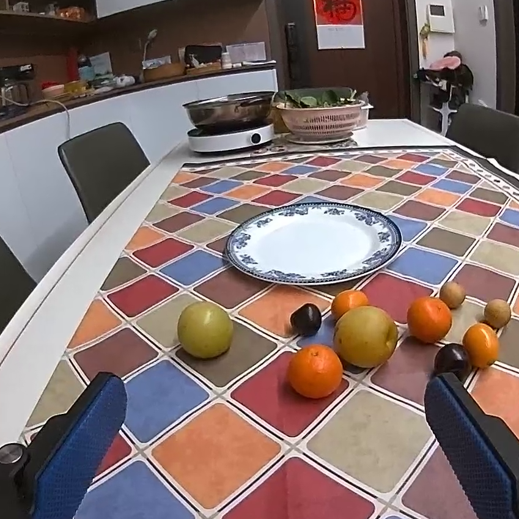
Do you know how wide the small orange located at column 315, row 372 is in cm? -> about 4.0cm
Guess how far the blue-rimmed plate located at column 304, row 242 is from the lens. Use cm. -> about 48.1cm
